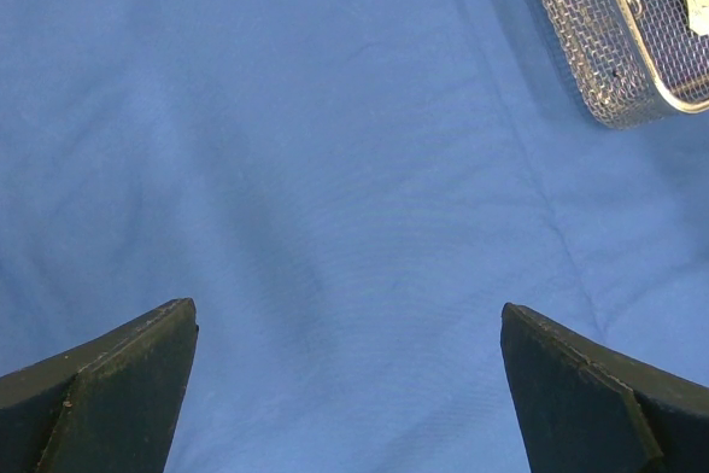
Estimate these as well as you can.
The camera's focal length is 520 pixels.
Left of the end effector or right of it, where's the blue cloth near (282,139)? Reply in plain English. Horizontally, the blue cloth near (282,139) is offset from the gripper to the left.
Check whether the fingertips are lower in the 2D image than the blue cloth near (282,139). Yes.
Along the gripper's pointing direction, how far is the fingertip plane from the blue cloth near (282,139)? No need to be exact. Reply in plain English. For the fingertips to be even with the blue cloth near (282,139), the arm must advance 7 in.
